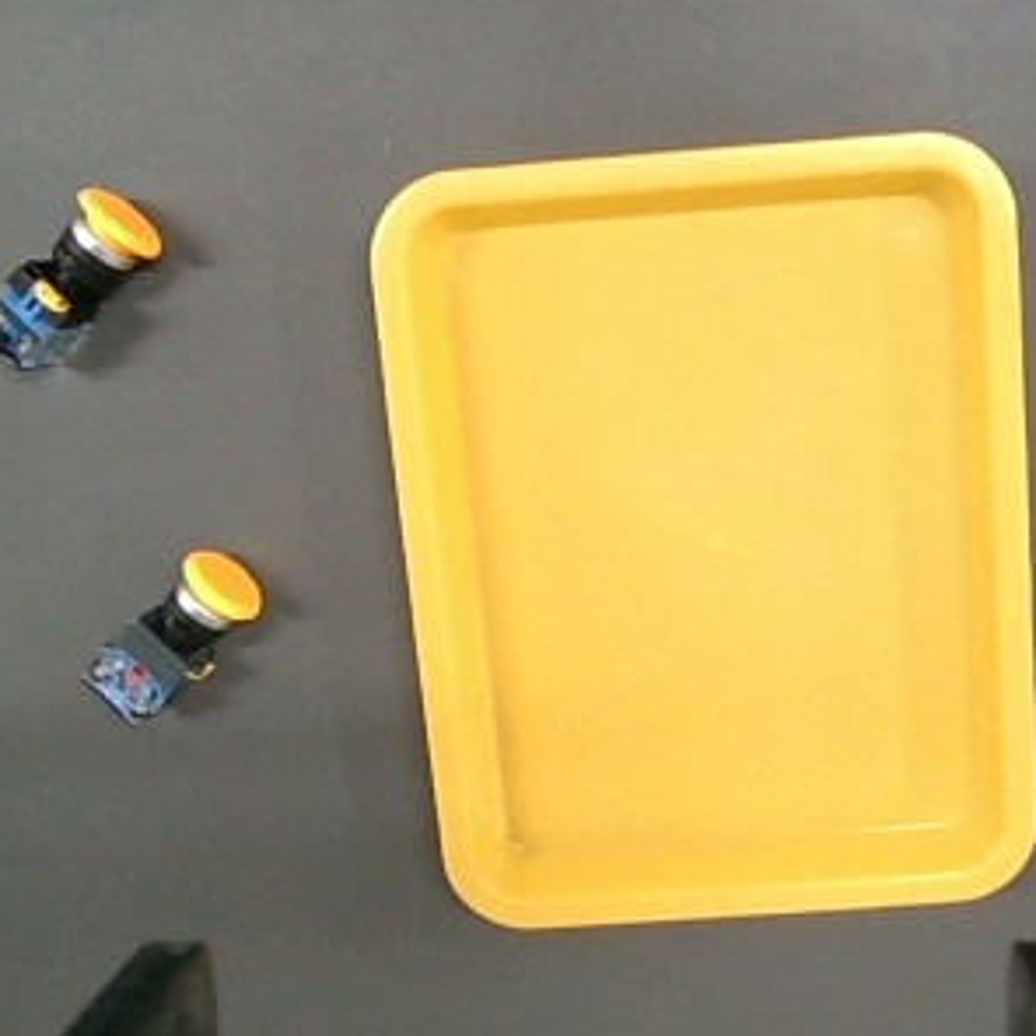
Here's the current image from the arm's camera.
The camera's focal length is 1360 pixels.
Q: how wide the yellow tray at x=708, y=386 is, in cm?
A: About 26.7 cm.
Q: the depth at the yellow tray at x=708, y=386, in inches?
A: Estimated at 23.4 in.
